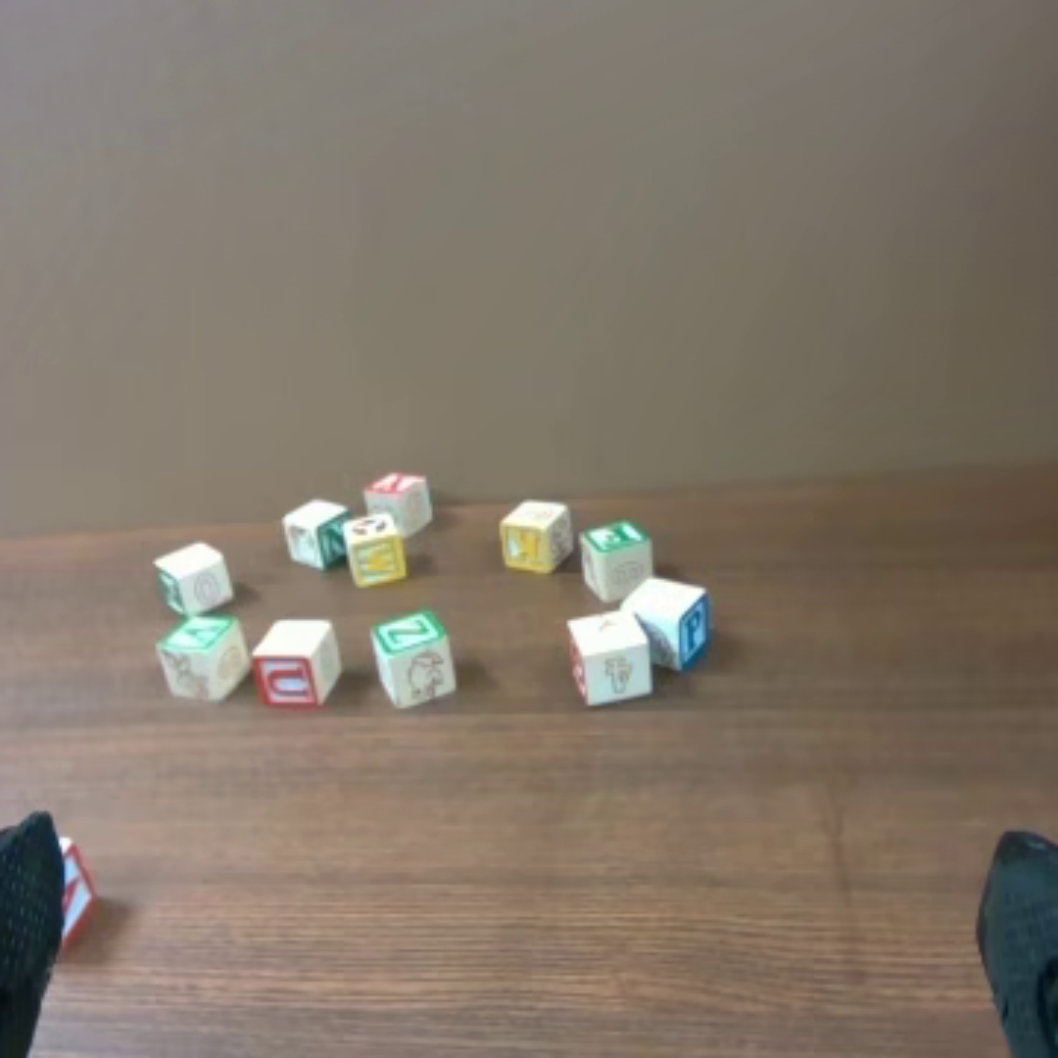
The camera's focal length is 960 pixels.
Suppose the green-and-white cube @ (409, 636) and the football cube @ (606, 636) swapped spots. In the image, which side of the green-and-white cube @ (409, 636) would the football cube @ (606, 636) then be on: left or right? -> left
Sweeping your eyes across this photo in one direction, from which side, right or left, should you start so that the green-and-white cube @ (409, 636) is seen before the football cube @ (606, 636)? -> left
